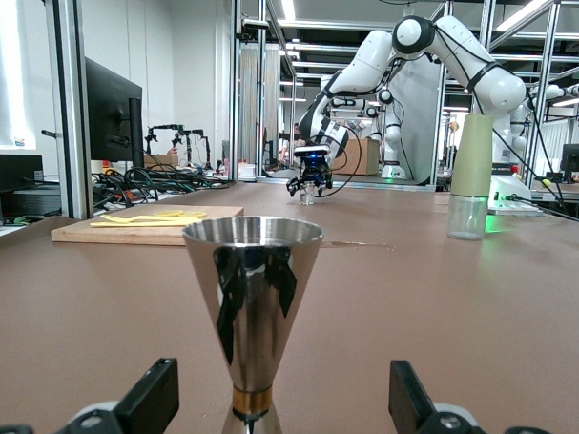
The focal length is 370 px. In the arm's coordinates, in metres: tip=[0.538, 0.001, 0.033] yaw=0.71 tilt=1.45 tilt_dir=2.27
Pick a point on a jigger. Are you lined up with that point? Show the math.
Jigger: at (253, 261)
Going straight down, the gripper lands at: (285, 367)
Offset right in the picture ≈ -0.008 m
Offset up in the picture ≈ -0.043 m, ignoring height (the point only appears above the landing spot because of the viewpoint)
Picture right, in the arm's axes = (cos(yaw), sin(yaw)) = (cos(0.71), sin(0.71)) = (0.758, 0.652)
Picture up, in the arm's axes = (-sin(yaw), cos(yaw)) = (-0.652, 0.758)
Move = offset right * picture right + offset up * picture up = -0.008 * (0.758, 0.652) + (-0.043) * (-0.652, 0.758) = (0.022, -0.038) m
Goal = tip + move = (0.538, 0.001) + (0.022, -0.038) = (0.560, -0.037) m
Length of the move = sqrt(0.022^2 + (-0.038)^2) = 0.044 m
Lined up (within 0.02 m)? 0.044 >= 0.02, so no
